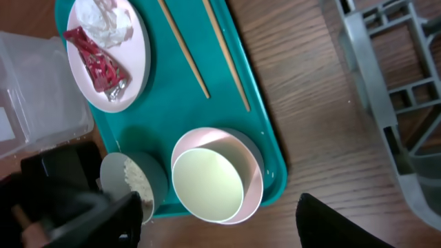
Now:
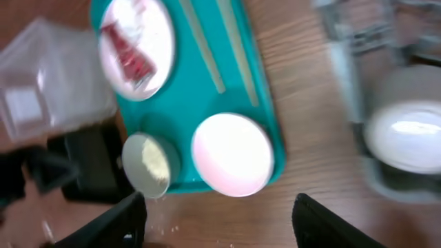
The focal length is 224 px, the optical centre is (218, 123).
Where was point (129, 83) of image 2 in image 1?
[103, 93]
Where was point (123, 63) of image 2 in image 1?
[95, 71]
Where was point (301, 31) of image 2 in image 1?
[296, 16]
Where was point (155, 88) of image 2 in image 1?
[132, 97]
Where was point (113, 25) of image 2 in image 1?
[80, 28]
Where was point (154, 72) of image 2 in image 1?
[129, 79]
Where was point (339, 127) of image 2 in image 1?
[352, 130]
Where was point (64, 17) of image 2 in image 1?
[29, 25]
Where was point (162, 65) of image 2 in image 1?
[137, 71]
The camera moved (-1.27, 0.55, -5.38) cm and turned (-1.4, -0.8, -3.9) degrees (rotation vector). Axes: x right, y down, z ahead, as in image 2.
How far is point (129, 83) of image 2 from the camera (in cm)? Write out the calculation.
Same point in image 1: (103, 93)
Lens distortion: small
Corrected for the turn = (103, 93) rotated by (1.4, 0.8, 3.9) degrees = (109, 80)
Disparity in x = 109 - 129 = -20 px
Pixels from centre = 109 - 218 = -109 px
Depth = (focal length × move right - pixels from centre × move ahead) / disparity = (224 × (-1.27) - (-109) × (-5.38)) / (-20) = (-284.48 - 586.42) / (-20) = -870.9 / (-20) = 43.5 cm
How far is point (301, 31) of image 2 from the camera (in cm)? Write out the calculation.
Same point in image 1: (296, 16)
Lens distortion: small
Corrected for the turn = (296, 16) rotated by (1.4, 0.8, 3.9) degrees = (308, 14)
Disparity in y = 14 - 31 = -17 px
Pixels from centre = 14 - 123 = -109 px
Depth = (focal length × move down - pixels from centre × move ahead) / disparity = (224 × 0.55 - (-109) × (-5.38)) / (-17) = (123.2 - 586.42) / (-17) = -463.22 / (-17) = 27.2 cm
